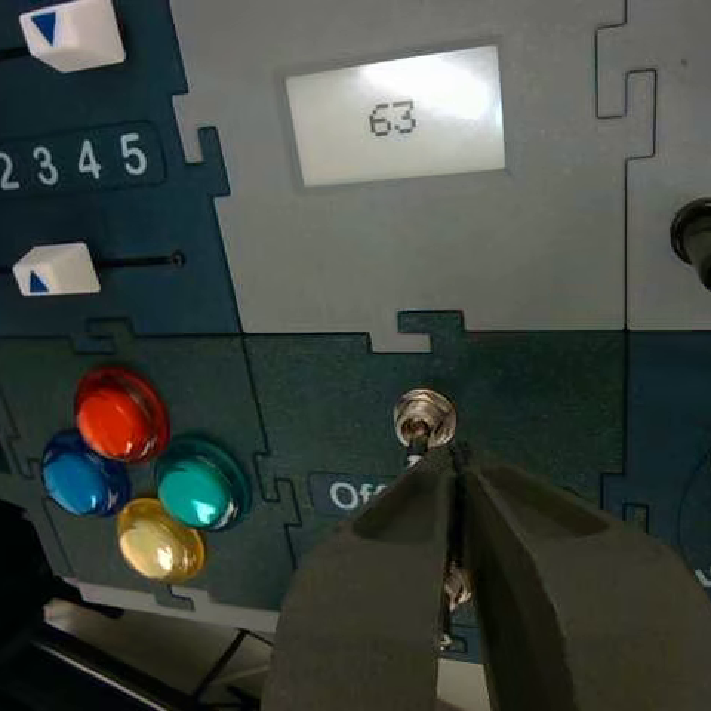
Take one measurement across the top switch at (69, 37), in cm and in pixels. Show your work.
True span ≈ 2.0 cm
Edges: (28, 47), (118, 26)
Span in pixels = √((118 − 28)² + (47 − 26)²) = 92 px
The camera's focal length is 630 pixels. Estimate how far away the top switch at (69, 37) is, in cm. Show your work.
Distance from the camera = focal length × true span ÷ span in pixels = 630 × 2.0 ÷ 92 = 13.7 cm
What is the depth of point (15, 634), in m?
0.383
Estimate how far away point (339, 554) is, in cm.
8.2
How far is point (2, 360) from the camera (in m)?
0.206
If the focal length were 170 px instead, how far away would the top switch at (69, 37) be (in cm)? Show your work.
Distance from the camera = focal length × true span ÷ span in pixels = 170 × 2.0 ÷ 92 = 3.7 cm
